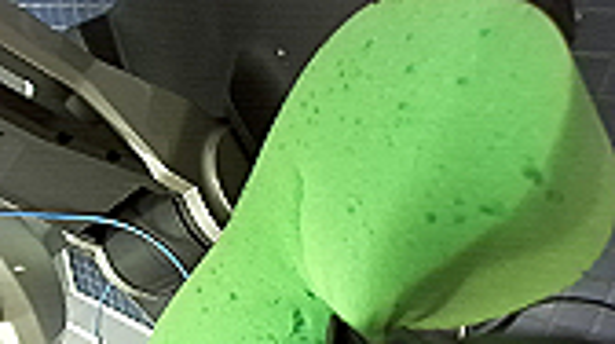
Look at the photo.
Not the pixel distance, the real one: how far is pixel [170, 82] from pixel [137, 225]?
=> 18.4 cm
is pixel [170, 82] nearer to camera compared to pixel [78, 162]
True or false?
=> false
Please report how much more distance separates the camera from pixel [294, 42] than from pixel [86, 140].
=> 6.0 cm
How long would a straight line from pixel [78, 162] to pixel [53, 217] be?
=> 8.1 cm
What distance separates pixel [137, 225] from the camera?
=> 25.0 cm
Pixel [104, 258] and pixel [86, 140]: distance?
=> 13.2 cm
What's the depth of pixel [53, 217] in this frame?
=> 25.2 cm
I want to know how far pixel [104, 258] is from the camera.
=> 28.5 cm
